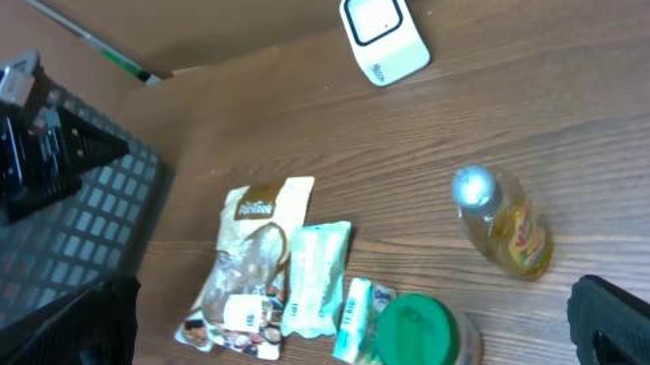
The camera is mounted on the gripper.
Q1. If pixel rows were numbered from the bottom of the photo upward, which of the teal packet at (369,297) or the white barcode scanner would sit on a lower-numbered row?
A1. The teal packet

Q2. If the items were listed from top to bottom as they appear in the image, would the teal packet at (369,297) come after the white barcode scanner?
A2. Yes

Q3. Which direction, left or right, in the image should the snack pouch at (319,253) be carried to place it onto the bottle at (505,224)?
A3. Right

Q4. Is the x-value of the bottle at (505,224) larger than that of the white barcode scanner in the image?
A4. Yes

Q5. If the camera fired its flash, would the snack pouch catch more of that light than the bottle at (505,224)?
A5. No

